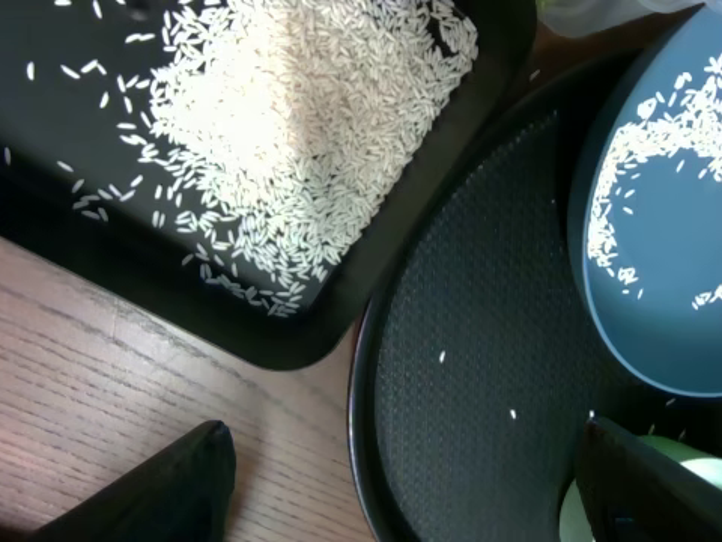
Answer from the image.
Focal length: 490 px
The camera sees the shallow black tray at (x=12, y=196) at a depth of 207 mm.
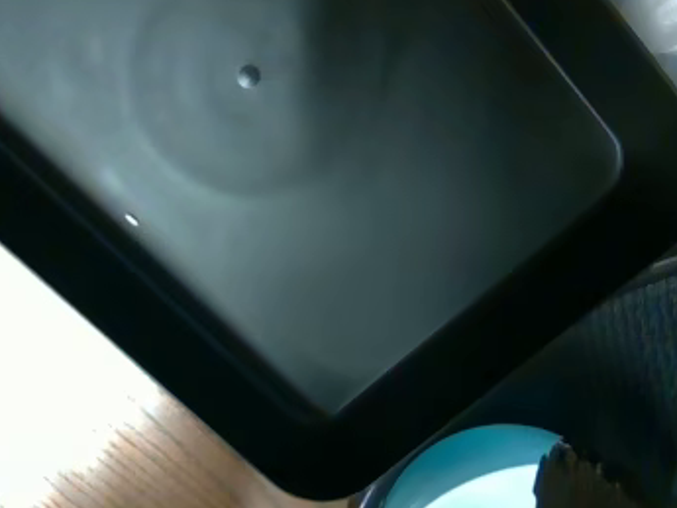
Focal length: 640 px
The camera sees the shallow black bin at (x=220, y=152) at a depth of 236 mm.
